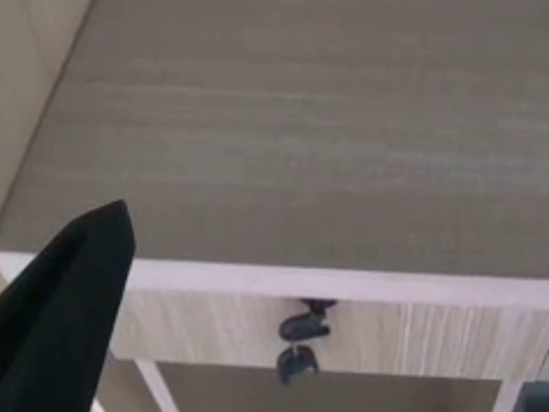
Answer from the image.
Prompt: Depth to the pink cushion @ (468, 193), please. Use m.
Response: I'd need a view that shows the pink cushion, and this one doesn't.

Prompt: Point to a key, then give the depth in m.
Response: (297, 332), 0.431m

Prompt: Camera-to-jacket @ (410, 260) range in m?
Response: I can't spot any jacket.

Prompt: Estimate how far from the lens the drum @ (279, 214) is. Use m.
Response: The camera can't see the drum from here.

